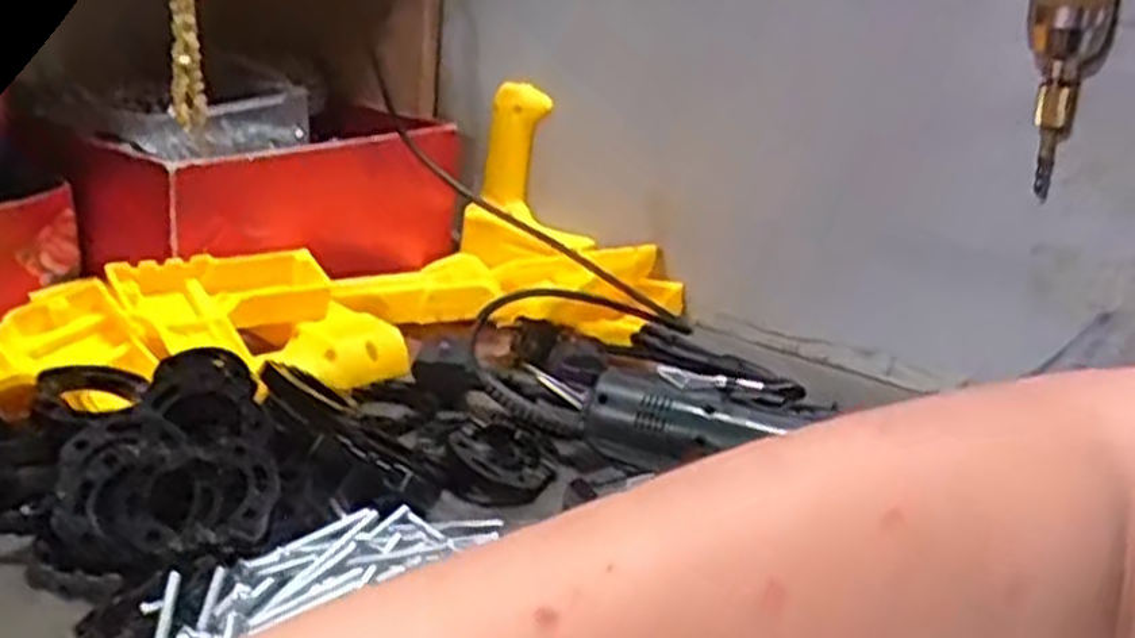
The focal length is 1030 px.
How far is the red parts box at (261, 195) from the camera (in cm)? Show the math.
Edge pixels: (77, 212), (460, 173)
True span ≈ 27.7 cm
Apparent span = √((460 - 77)² + (212 - 173)²) = 385 px
Distance = focal length · true span / apparent span = 1030 · 27.7 / 385 = 74.1 cm
